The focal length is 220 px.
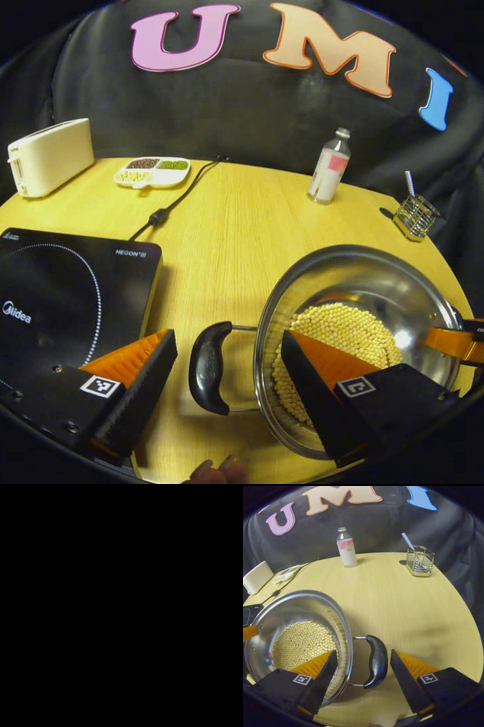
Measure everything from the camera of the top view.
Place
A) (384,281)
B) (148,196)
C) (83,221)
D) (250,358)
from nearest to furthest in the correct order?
1. (250,358)
2. (384,281)
3. (83,221)
4. (148,196)

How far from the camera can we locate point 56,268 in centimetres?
15.7

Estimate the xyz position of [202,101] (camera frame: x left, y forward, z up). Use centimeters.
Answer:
(9.3, 42.5, 40.1)

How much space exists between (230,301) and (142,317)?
0.340 ft

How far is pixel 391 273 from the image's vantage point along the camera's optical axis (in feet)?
0.699

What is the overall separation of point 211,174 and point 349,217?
325 mm

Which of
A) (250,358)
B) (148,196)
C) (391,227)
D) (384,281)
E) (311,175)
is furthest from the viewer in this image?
(311,175)

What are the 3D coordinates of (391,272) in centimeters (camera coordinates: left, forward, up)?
(-18.2, 21.2, -4.1)

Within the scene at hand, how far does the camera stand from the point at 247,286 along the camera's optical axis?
0.813 feet

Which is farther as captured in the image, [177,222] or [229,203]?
[229,203]

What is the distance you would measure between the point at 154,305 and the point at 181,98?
54.4 centimetres

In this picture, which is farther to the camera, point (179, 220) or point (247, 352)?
point (179, 220)

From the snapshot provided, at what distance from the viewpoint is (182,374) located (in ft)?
0.502

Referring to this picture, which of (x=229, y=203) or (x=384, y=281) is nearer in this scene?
(x=384, y=281)

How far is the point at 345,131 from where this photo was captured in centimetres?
32.7

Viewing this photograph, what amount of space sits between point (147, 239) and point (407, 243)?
0.520 metres

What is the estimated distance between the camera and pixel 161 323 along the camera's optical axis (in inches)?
7.54

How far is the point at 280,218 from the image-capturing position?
0.367 meters

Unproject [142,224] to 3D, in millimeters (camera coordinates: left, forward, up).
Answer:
(150, 301, 31)

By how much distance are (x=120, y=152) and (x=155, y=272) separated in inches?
22.49

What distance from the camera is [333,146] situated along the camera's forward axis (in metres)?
0.353

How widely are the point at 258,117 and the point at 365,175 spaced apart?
361 mm

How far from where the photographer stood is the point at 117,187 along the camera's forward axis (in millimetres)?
374
